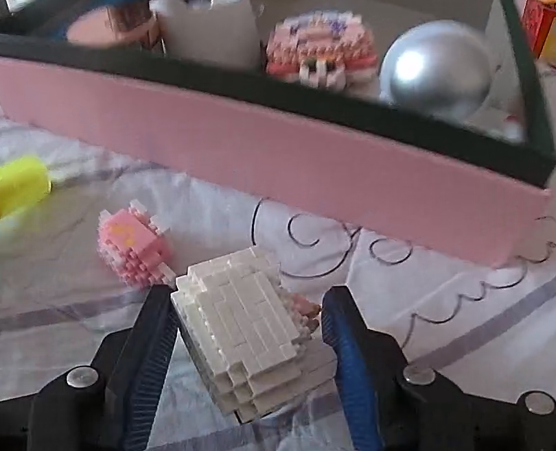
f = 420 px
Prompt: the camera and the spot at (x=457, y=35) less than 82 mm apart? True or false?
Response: False.

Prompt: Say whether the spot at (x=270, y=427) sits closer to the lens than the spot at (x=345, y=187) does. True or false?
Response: True.

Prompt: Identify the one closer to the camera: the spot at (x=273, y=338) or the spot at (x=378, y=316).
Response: The spot at (x=273, y=338).

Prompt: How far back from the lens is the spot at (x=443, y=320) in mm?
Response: 142 mm.

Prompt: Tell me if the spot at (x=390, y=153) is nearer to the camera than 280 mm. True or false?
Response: True.

